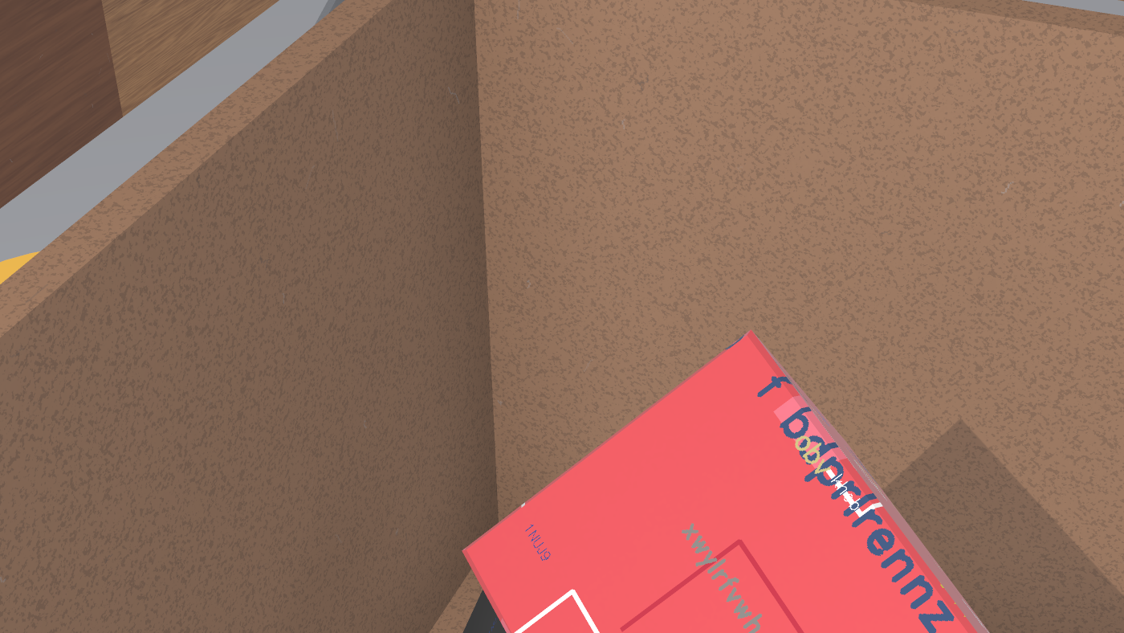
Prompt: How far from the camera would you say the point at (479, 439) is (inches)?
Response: 16.8 inches

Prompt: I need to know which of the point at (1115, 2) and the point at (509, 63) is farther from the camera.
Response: the point at (1115, 2)

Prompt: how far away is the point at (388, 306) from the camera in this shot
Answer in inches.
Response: 14.2 inches

